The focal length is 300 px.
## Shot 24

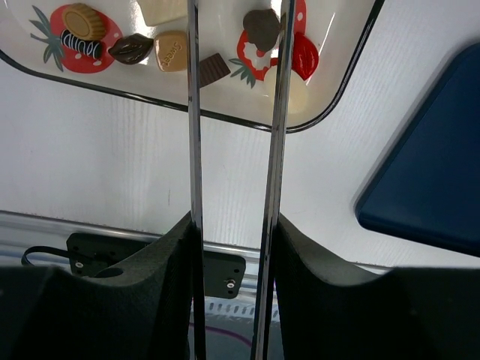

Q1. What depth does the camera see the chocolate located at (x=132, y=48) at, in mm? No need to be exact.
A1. 206 millimeters

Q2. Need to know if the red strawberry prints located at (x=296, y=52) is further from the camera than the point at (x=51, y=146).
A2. Nope

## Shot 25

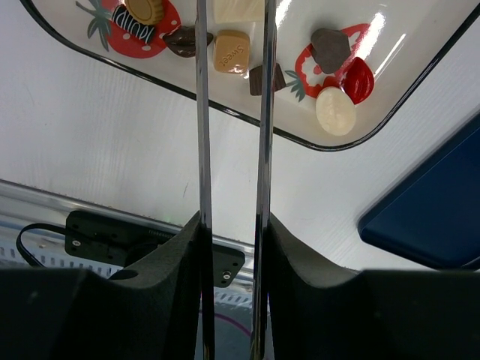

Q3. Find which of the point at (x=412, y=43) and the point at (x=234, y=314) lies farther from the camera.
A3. The point at (x=234, y=314)

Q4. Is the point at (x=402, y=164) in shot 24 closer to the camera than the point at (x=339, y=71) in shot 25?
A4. Nope

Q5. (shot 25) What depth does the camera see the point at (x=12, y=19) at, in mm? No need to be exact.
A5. 192 millimeters

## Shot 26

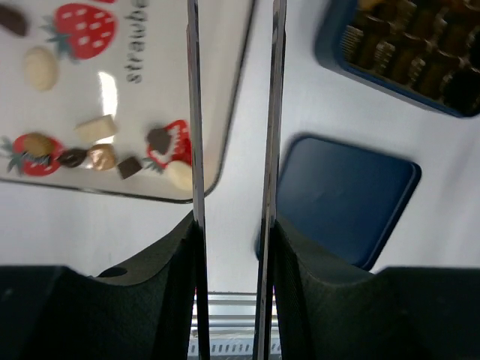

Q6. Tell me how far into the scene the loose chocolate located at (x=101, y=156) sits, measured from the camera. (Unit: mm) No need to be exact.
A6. 308 millimeters

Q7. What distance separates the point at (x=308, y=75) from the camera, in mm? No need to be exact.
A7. 318 millimeters

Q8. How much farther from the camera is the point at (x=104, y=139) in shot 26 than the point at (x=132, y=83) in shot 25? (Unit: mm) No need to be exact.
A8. 90 millimeters

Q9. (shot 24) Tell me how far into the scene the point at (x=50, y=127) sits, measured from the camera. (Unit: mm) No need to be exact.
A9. 254 millimeters

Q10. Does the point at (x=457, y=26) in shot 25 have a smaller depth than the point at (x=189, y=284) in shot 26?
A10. Nope

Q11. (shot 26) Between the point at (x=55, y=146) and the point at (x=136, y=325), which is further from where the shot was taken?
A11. The point at (x=55, y=146)

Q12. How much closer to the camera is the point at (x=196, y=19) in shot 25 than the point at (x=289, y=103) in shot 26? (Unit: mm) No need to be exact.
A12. 139 millimeters

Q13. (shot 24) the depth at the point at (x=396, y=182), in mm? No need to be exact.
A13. 283 millimeters

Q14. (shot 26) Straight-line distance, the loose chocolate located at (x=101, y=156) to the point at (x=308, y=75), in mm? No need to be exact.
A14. 236 millimeters

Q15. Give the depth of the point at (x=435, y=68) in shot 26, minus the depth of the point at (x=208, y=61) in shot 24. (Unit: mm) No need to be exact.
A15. 98 millimeters

